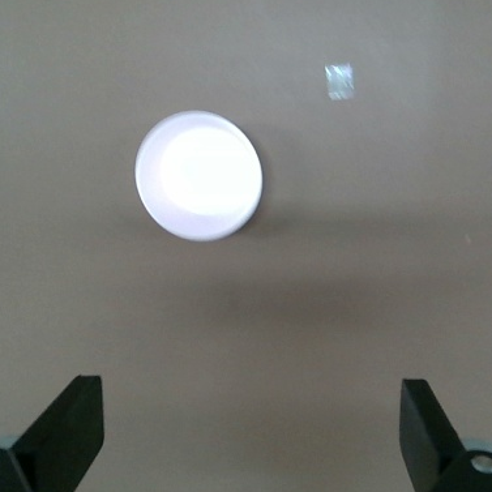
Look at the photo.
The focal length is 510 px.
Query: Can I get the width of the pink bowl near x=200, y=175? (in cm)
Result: 13cm
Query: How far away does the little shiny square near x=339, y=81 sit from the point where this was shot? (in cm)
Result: 50cm
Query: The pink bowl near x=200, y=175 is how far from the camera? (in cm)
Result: 52cm
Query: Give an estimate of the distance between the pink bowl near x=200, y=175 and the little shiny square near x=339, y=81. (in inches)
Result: 7in
